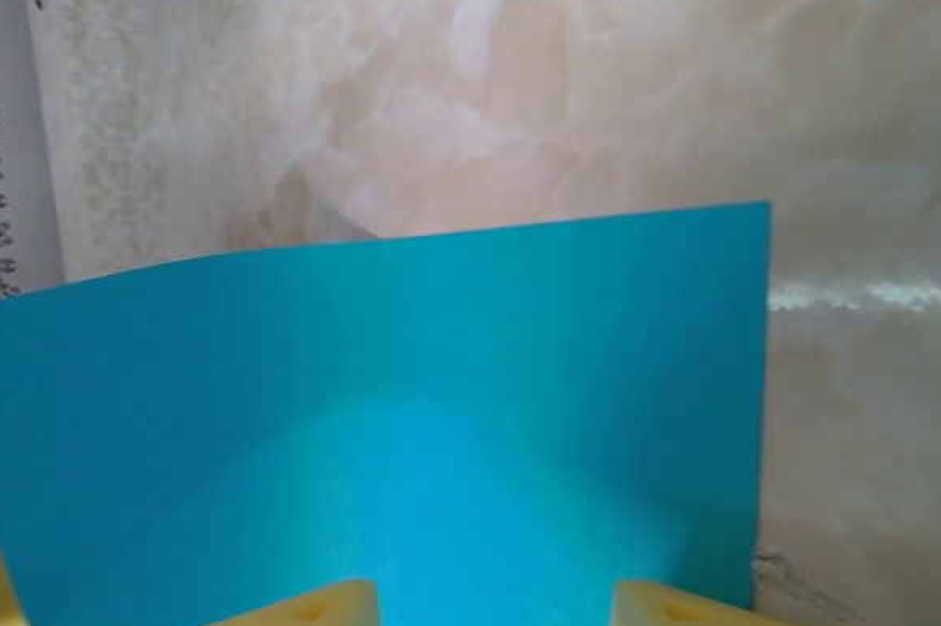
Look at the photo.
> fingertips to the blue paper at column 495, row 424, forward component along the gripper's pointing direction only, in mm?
Approx. 31 millimeters
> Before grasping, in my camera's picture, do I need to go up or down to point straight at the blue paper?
Up
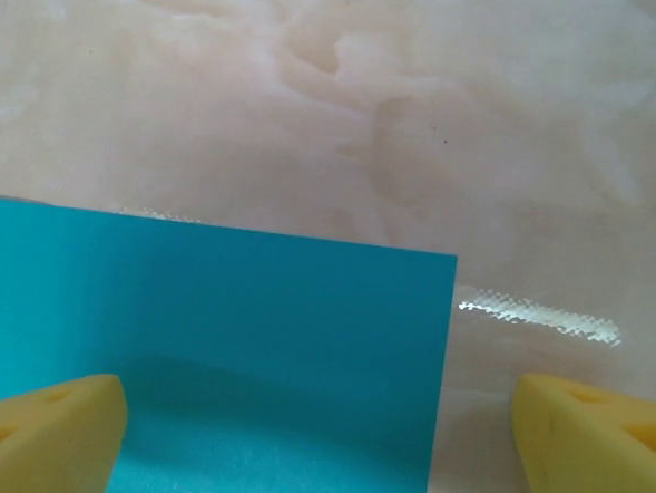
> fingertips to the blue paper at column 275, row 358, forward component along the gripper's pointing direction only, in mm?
Approx. 6 millimeters
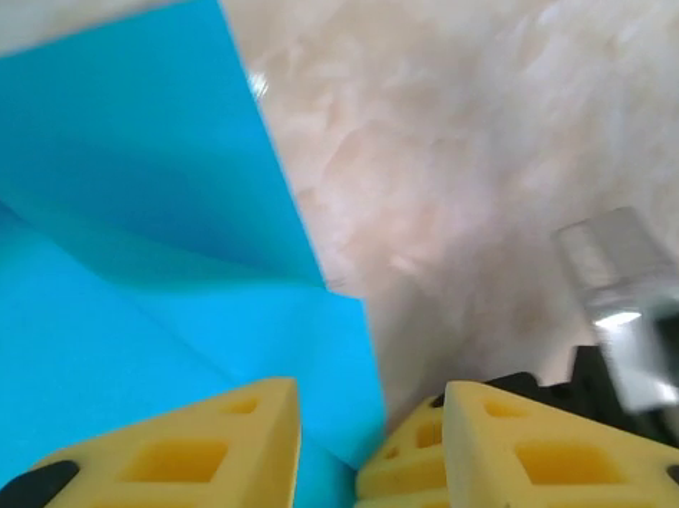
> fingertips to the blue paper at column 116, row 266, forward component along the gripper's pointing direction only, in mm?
Approx. 46 millimeters
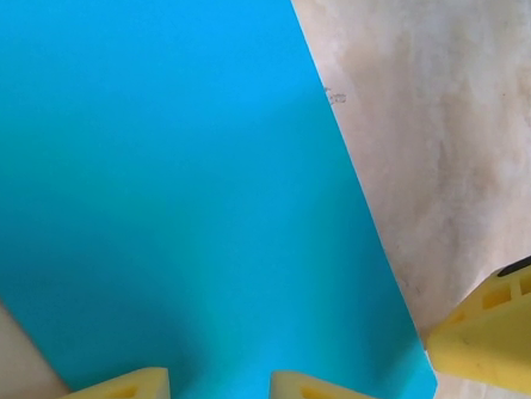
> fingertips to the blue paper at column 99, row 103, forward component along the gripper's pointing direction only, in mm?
Approx. 19 millimeters
